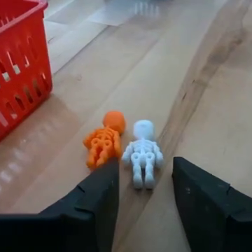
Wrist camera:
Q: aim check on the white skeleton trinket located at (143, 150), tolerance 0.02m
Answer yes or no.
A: Yes.
